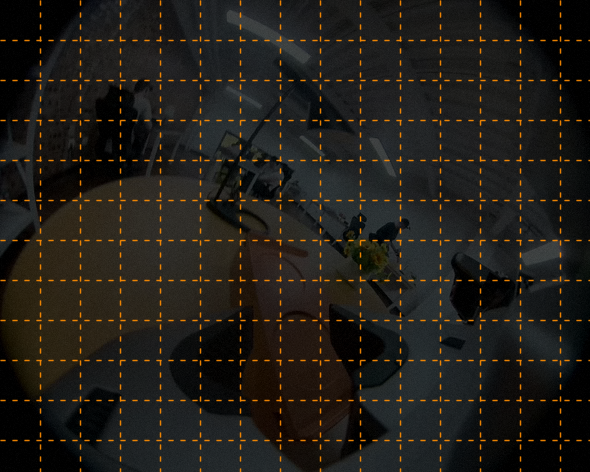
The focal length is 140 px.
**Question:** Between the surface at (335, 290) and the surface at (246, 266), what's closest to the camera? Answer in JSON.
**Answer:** {"value": "surface at (246, 266)"}

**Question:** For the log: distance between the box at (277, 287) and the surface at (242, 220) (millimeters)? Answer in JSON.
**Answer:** {"value_mm": 288}

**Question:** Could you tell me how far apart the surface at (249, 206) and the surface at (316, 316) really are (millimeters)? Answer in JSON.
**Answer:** {"value_mm": 496}

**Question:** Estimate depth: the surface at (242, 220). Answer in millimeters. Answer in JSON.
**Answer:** {"value_mm": 402}

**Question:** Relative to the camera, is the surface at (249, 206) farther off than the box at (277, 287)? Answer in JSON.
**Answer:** {"value": true}

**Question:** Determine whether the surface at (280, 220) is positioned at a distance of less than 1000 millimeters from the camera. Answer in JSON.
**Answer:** {"value": true}

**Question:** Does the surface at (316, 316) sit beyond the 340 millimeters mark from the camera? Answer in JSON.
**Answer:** {"value": false}

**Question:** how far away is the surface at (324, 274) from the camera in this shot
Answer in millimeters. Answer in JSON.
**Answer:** {"value_mm": 433}

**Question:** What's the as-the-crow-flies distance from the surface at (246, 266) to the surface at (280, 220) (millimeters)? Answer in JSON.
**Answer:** {"value_mm": 477}

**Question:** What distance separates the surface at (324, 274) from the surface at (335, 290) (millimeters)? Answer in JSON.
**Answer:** {"value_mm": 70}

